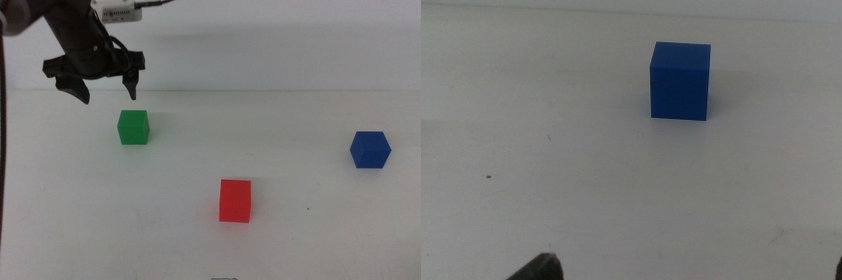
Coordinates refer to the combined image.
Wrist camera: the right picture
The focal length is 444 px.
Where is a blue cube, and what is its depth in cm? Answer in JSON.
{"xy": [680, 78], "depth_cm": 38.4}
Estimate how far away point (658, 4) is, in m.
0.622
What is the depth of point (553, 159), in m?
0.365
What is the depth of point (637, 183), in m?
0.346
